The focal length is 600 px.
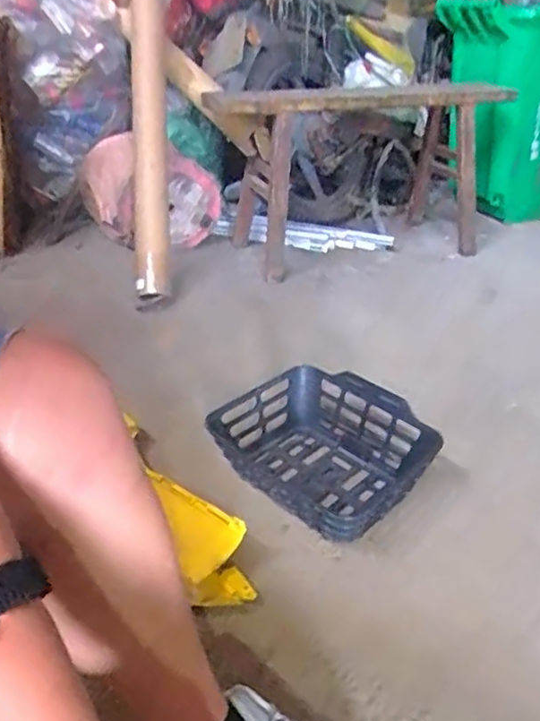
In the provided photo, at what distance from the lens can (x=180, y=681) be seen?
50.3cm

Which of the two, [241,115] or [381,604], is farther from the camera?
[241,115]

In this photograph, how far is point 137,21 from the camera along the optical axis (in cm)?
168.3

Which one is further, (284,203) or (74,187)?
(74,187)

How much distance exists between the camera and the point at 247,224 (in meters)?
1.821

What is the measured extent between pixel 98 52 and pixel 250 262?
77.0 cm

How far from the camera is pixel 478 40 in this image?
1.891 m

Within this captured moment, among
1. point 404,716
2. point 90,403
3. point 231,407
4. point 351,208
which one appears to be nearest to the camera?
point 90,403

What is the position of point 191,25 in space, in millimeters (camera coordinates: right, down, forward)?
(-267, -1135, 2060)

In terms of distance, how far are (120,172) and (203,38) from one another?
0.688 metres

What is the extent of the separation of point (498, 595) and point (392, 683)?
221 millimetres

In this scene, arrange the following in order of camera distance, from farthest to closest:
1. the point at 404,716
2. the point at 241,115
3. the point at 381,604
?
1. the point at 241,115
2. the point at 381,604
3. the point at 404,716

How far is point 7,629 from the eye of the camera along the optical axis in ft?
0.902

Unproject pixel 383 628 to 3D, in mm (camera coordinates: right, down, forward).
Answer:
(152, 358, 796)

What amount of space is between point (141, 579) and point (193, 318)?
107.8 centimetres

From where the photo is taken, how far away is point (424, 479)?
1.078 meters

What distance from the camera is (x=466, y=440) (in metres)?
1.372

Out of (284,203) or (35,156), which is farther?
(35,156)

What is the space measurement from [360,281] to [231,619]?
121.2 cm

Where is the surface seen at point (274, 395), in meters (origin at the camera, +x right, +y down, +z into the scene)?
(0.009, 0.065, 1.117)

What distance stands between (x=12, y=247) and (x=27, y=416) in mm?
1610

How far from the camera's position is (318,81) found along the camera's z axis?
1.941 meters

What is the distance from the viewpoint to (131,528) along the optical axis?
1.417 ft
